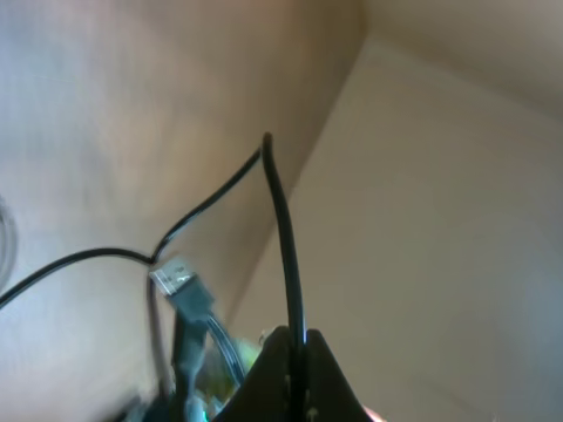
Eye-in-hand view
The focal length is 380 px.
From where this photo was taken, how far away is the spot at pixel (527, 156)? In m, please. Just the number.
0.751
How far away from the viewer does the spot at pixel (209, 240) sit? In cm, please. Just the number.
57.0
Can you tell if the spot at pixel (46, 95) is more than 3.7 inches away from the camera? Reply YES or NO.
YES
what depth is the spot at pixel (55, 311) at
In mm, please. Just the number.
321
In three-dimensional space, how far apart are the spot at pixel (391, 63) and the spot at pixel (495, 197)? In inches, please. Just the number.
14.2
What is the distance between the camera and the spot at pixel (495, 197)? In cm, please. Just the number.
77.6
